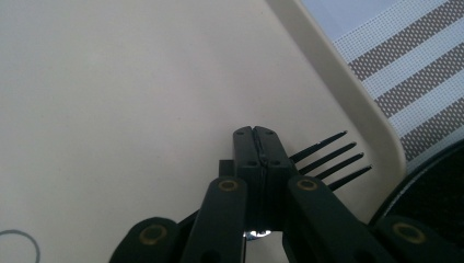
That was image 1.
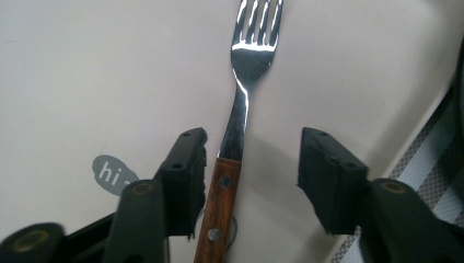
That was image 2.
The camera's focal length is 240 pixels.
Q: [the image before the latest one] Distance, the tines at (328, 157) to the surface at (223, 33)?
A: 8.1 centimeters.
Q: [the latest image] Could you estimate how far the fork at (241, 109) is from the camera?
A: 13.0 centimeters.
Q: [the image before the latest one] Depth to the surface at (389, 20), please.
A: 12.6 centimeters.
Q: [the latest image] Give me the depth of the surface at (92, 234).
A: 6.4 centimeters.
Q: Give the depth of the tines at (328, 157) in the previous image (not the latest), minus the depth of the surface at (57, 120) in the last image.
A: -2.6 centimeters.
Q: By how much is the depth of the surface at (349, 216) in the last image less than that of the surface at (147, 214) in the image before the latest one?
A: 4.0 centimeters.
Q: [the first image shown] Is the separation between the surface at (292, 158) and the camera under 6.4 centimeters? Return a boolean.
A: False
